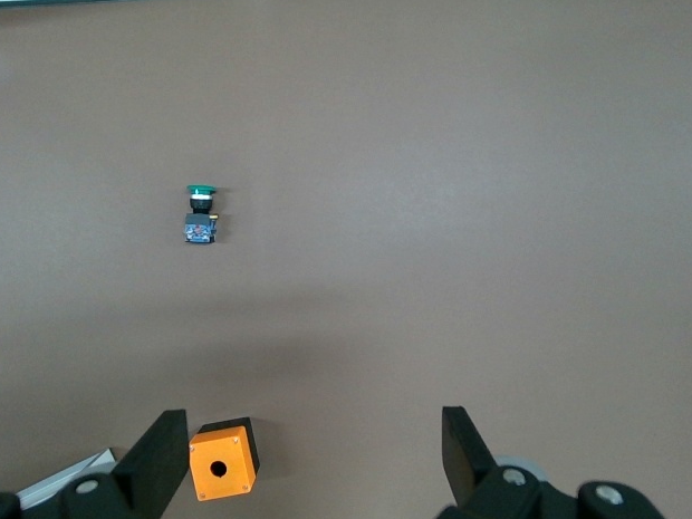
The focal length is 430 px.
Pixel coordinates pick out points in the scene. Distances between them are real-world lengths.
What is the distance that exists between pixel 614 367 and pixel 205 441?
573 millimetres

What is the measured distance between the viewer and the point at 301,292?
612 mm

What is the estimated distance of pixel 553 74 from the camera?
0.593 metres

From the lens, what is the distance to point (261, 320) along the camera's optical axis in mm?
614

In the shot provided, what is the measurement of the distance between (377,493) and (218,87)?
623mm

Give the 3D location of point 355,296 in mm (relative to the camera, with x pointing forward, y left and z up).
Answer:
(611, -13, -52)

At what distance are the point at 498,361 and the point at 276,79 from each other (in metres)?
0.504

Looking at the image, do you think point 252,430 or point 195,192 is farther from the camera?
point 252,430

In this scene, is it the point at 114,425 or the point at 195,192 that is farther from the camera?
the point at 114,425

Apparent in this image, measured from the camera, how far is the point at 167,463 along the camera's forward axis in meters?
0.132

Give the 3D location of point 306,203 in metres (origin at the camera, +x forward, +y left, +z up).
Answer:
(0.606, 0.056, 0.078)

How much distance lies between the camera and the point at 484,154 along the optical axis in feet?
1.968

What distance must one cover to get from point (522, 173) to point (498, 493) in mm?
571

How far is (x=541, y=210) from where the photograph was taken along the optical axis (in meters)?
0.602

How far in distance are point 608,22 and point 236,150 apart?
1.782 feet

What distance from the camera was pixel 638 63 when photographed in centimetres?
59.0

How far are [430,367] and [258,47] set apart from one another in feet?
1.675

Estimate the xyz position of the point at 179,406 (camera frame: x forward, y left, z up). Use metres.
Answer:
(0.621, 0.241, -0.213)

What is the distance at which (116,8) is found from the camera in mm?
596

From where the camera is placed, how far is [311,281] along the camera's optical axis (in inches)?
24.06
